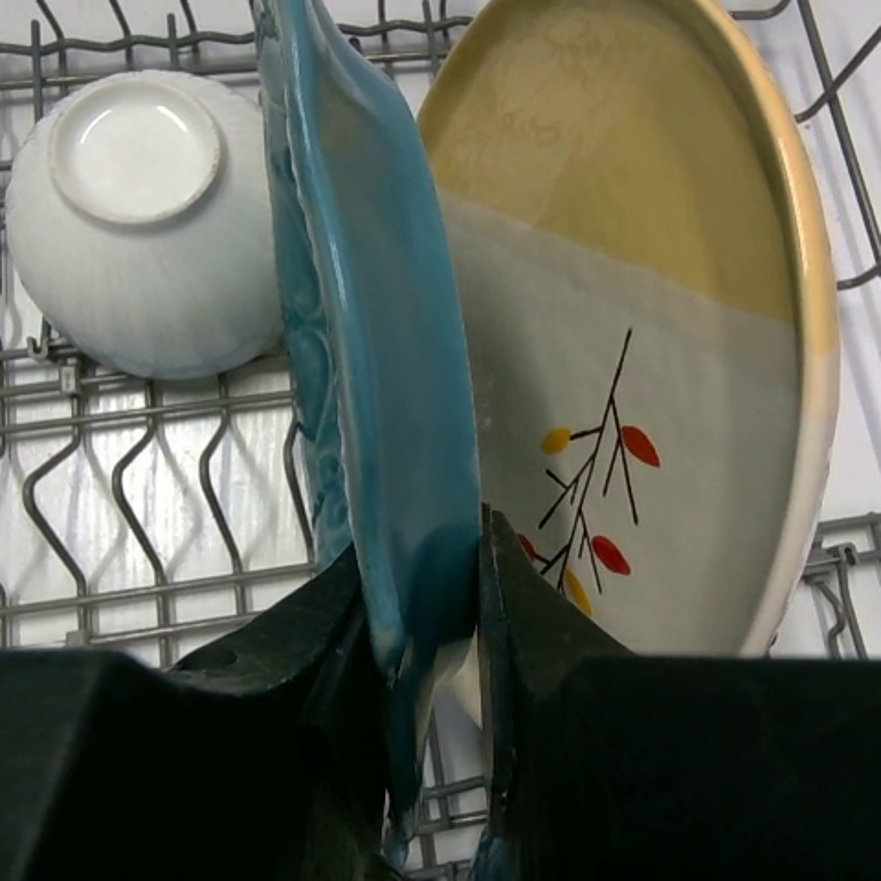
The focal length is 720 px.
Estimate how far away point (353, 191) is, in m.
0.096
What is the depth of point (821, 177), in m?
0.347
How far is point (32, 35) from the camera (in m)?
0.322
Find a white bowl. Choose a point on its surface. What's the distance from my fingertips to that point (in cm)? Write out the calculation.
Where the fingertips would meet: at (440, 526), depth ≈ 14.9 cm
White bowl: at (140, 211), depth ≈ 23.2 cm
Forward = object depth − fingertip depth = 23.2 − 14.9 = 8.3 cm
Right of the fingertips ≈ -10.0 cm
Down from the fingertips ≈ -9.1 cm
Straight-line distance = √(forward² + right² + down²) = √(8.3² + (-10.0)² + (-9.1)²) = 15.9 cm
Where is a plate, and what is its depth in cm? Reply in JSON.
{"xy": [632, 211], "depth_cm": 15.4}
